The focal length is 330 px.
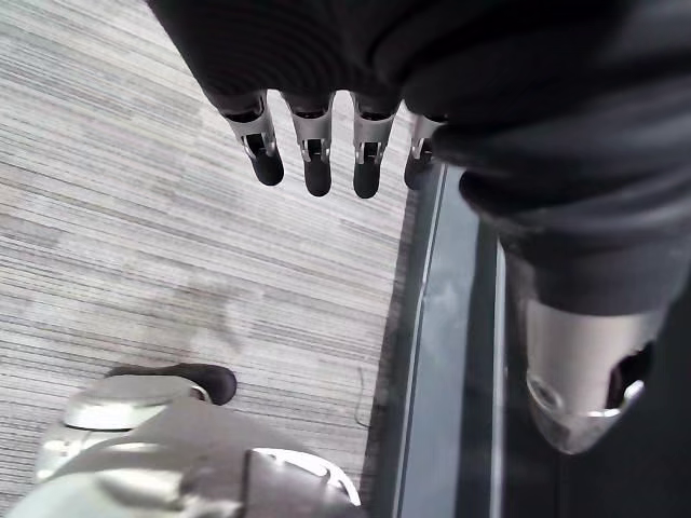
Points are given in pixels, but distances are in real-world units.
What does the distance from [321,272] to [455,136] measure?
1.984 feet

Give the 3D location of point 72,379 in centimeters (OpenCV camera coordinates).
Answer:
(-41.2, 16.0, 47.8)

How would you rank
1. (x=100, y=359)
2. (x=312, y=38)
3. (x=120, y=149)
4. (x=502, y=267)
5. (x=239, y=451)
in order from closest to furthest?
1. (x=312, y=38)
2. (x=239, y=451)
3. (x=100, y=359)
4. (x=120, y=149)
5. (x=502, y=267)

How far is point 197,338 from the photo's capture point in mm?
551

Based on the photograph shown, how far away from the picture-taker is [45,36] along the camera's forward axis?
551mm

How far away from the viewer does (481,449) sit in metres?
0.564

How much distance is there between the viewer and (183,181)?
593 millimetres

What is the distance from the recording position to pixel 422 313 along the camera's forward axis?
582 mm

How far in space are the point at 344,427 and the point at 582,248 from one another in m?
0.637

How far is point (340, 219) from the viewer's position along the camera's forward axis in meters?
0.705

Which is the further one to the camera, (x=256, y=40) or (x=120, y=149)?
(x=120, y=149)

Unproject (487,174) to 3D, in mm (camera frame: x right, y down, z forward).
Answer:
(26, -19, 65)

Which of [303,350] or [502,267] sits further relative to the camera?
[502,267]

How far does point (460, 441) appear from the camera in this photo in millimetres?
552

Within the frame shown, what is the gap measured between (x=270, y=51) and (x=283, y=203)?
23.89 inches

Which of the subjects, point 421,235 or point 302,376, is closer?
point 302,376

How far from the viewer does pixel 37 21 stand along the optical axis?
55.0cm

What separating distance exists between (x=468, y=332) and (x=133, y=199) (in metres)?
0.630

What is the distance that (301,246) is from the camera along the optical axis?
65.6 cm

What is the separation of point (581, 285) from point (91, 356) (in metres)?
0.625

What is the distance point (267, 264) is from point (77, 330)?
11.74 inches

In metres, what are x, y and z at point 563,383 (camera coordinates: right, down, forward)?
(0.052, 0.029, 0.084)

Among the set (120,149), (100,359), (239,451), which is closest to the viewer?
(239,451)
